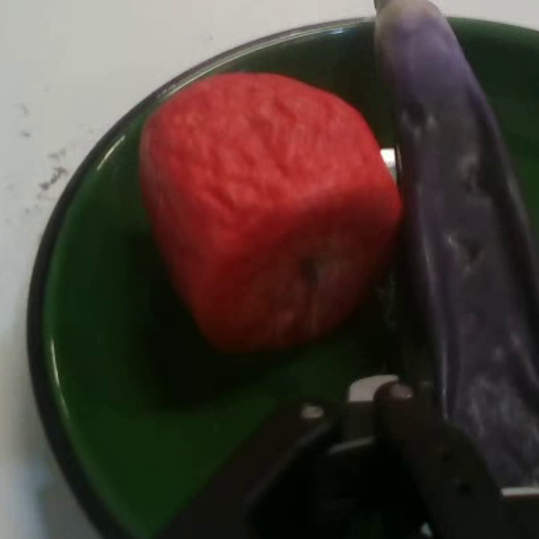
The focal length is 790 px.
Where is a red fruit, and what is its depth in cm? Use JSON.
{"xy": [270, 189], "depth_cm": 18.9}
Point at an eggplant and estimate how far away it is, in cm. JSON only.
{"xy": [480, 297], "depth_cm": 16.8}
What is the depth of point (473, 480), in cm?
10.6
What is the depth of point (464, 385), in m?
0.159
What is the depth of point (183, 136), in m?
0.202
